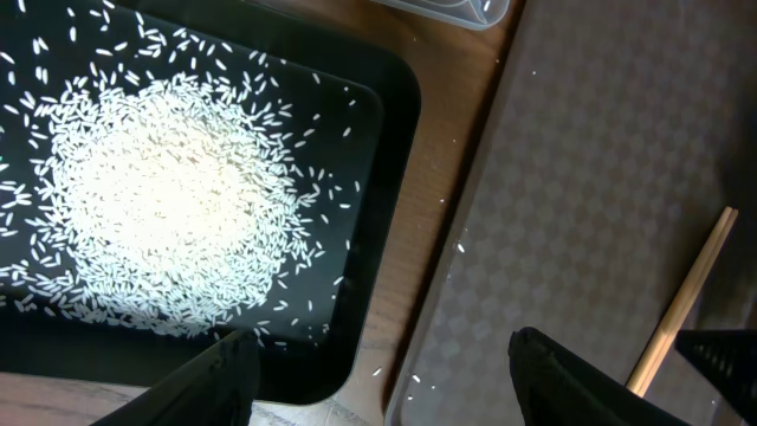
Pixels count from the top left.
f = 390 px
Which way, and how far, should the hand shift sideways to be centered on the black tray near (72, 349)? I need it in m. Just about 0.158 metres to the left.
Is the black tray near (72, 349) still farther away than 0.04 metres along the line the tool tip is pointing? yes
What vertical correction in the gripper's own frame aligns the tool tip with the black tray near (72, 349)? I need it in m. It's 0.077 metres down in the gripper's frame.
